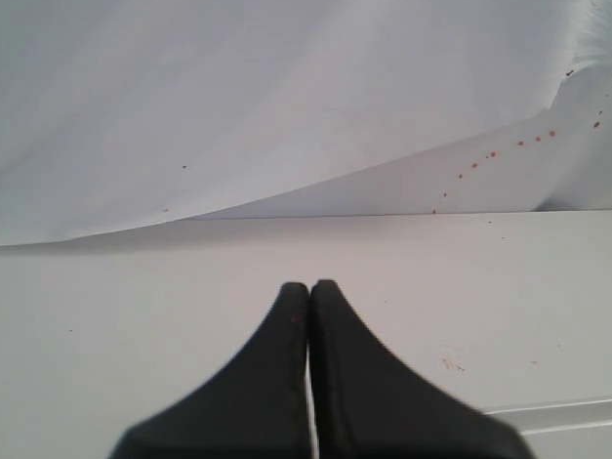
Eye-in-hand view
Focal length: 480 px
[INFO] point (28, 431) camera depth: 38 cm
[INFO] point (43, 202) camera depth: 62 cm
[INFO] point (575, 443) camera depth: 36 cm
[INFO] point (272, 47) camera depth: 54 cm
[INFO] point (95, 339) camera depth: 48 cm
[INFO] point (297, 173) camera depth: 61 cm
